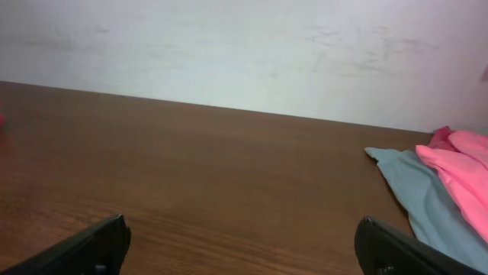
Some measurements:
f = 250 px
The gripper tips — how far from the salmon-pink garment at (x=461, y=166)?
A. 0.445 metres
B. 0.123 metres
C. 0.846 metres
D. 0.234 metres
A. 0.445 metres
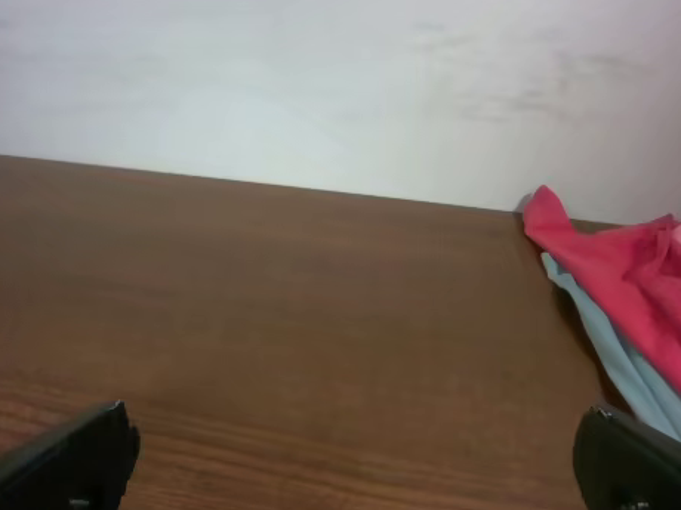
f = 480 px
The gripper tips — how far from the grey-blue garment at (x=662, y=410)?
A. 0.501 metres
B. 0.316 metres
B. 0.316 metres
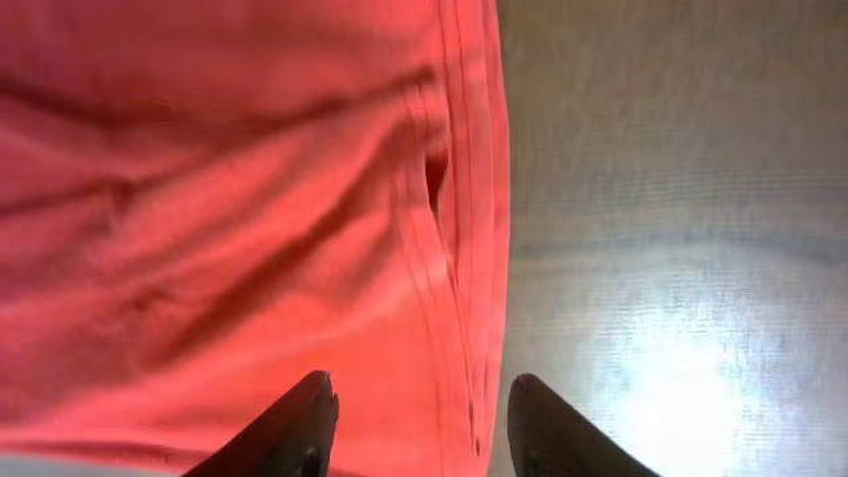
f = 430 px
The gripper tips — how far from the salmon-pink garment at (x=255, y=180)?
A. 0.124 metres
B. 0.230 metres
A. 0.124 metres
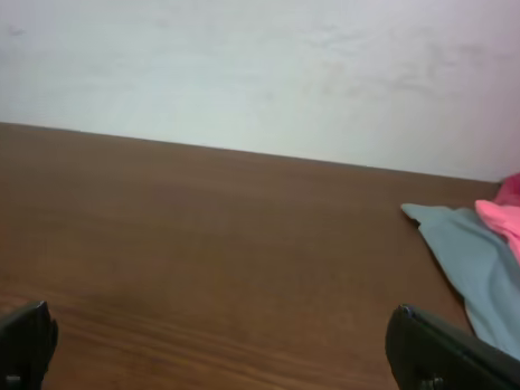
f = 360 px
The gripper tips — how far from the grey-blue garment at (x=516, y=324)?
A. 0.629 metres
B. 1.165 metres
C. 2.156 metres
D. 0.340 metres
D. 0.340 metres
